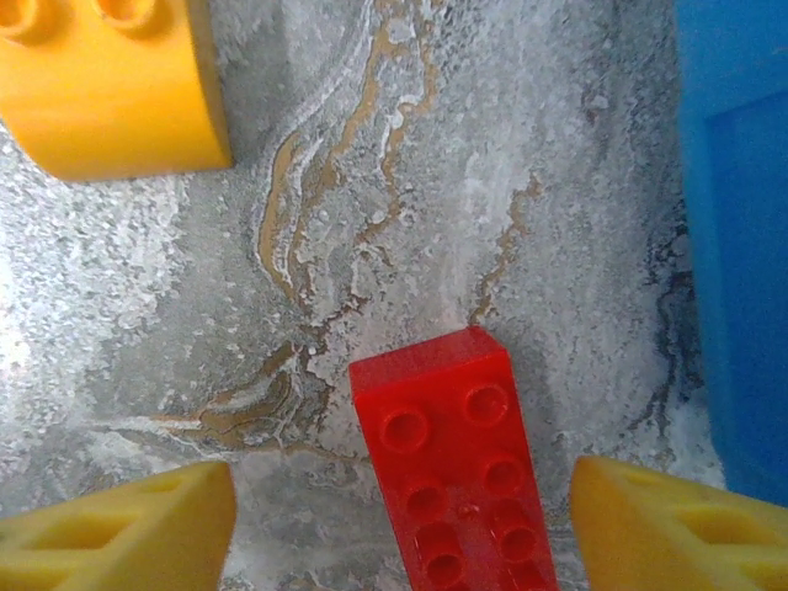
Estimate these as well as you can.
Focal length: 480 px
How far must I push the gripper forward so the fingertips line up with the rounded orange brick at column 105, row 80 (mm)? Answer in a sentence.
Along the tool axis, the rounded orange brick at column 105, row 80 sits beyond the tool tip by 13 millimeters.
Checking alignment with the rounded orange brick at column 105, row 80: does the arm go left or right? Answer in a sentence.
Compared with the jaws, the rounded orange brick at column 105, row 80 is off to the left.
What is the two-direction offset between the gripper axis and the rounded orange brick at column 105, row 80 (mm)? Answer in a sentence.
Aligning the claw with the rounded orange brick at column 105, row 80 in the tool frame takes 47 millimeters left and 71 millimeters up.
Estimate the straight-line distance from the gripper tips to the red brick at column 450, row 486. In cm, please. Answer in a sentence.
The distance separating the red brick at column 450, row 486 from the fingertips is 1.1 centimeters.
